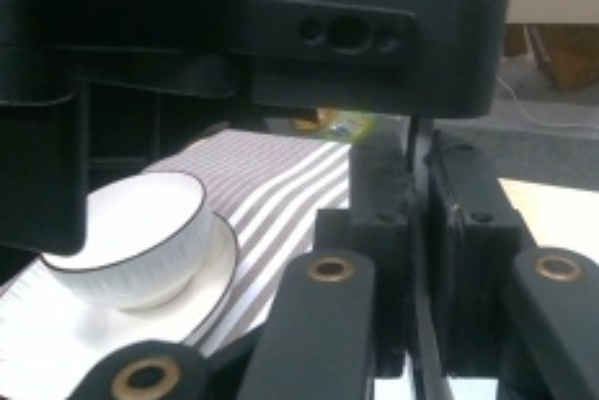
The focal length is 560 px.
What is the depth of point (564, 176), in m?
1.512
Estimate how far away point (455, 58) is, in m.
0.070
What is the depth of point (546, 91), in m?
1.930
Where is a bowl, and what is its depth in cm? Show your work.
Position in the image: (135, 261)
Opposite edges: (89, 302), (189, 174)
Span in pixels = sqrt((189 - 89)**2 + (302 - 174)**2) = 162 px
Physical span ~ 11.0 cm
Distance from the camera = focal length * physical span / span in pixels = 560 * 11.0 / 162 = 38.0 cm
